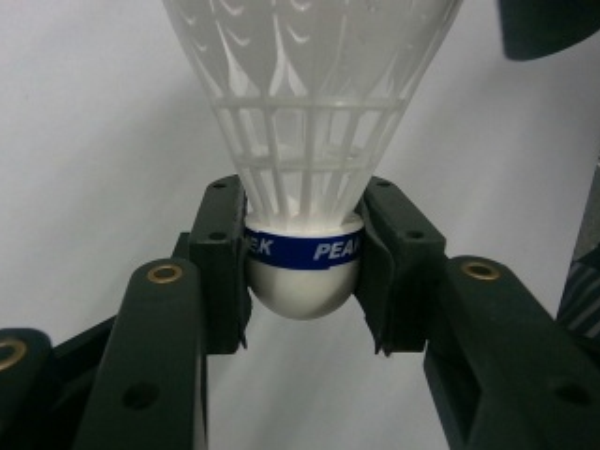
The depth of the point at (456,372) is 7.7 cm.
Looking through the camera, the point at (62,203) is about 14.4 cm away.
Comparing how far the point at (304,45) and the point at (439,188) are from the camera, the farther is the point at (439,188).
Between the point at (460,355) and the point at (29,317), the one lying at greater depth is the point at (29,317).
A straight line from the point at (304,45) to the point at (456,372) would be 6.3 cm long.
